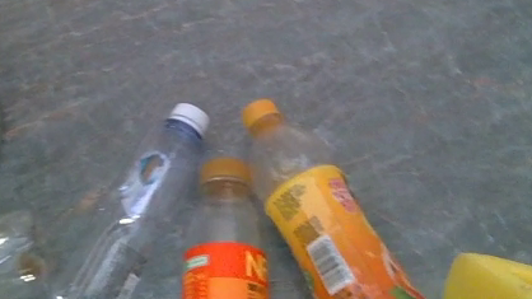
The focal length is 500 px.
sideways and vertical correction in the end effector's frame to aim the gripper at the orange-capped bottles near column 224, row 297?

It's 0.016m right and 0.176m down.

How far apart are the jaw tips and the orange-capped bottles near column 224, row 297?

Close to 0.232m.

